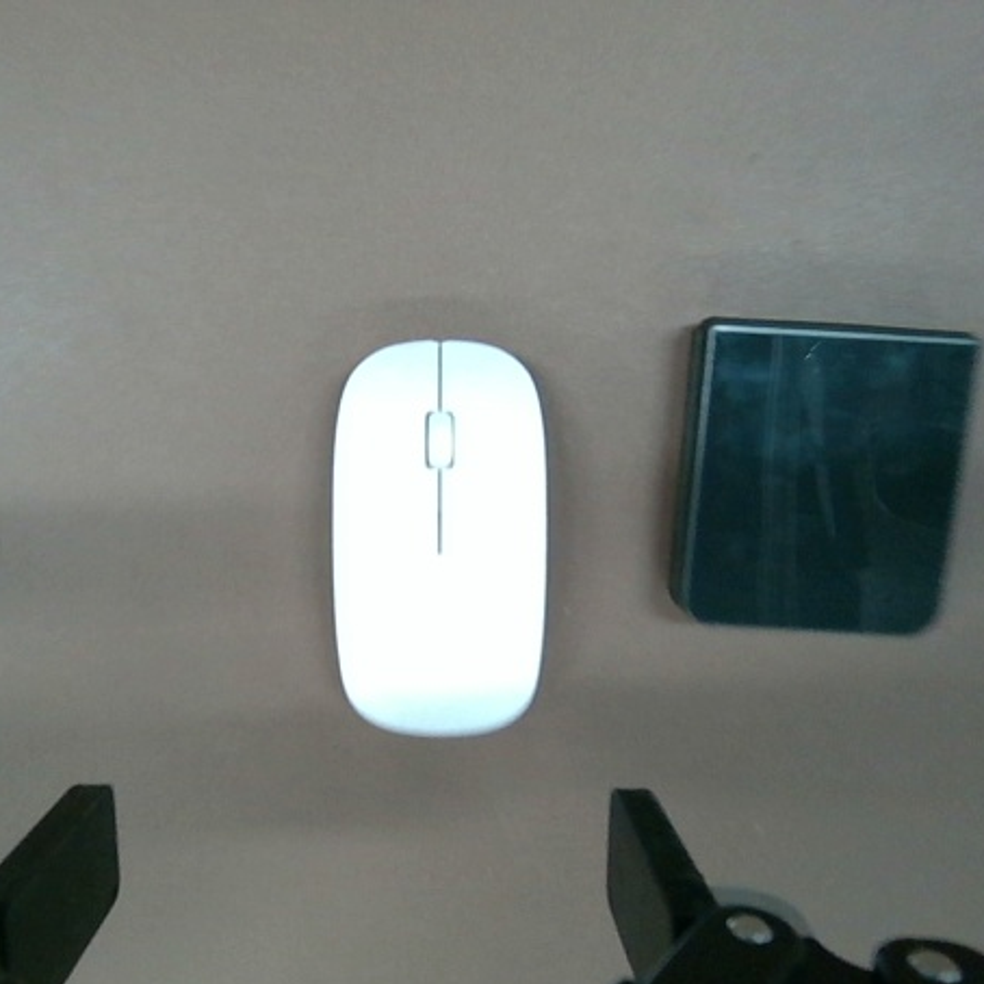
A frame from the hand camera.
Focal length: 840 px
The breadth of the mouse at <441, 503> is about 5.7 cm.
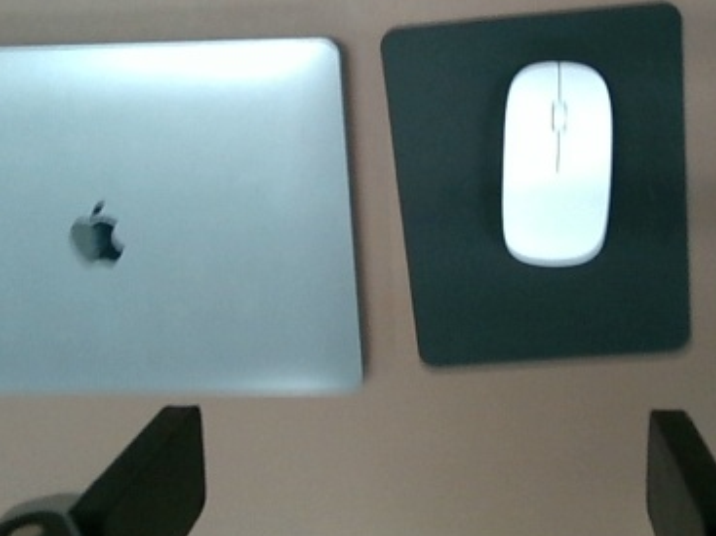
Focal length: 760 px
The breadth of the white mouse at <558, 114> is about 5.8 cm.
